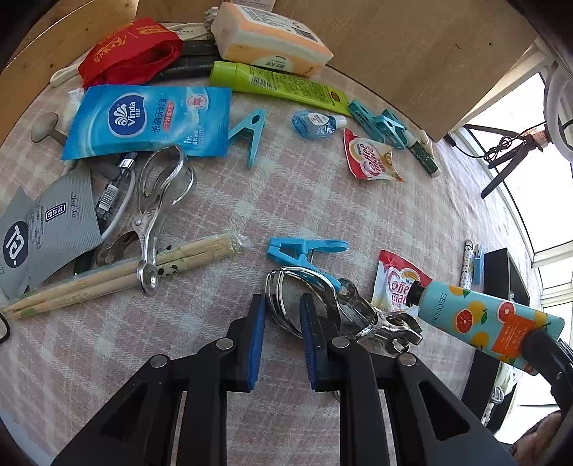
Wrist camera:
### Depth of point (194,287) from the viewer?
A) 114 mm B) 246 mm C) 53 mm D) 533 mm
A

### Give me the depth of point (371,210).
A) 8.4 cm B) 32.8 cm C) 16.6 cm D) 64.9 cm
C

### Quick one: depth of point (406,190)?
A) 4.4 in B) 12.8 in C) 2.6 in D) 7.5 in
D

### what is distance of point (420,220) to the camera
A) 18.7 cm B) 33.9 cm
A

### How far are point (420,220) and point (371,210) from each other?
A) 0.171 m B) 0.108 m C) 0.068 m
C

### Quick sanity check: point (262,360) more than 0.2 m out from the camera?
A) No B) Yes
A

